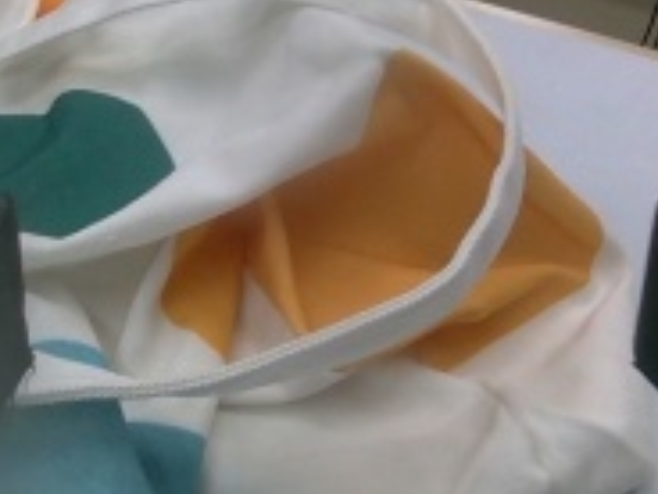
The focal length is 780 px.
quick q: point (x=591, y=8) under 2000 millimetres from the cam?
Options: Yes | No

Yes

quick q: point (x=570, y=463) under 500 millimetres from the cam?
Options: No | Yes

Yes

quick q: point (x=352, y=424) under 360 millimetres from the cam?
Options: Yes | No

Yes

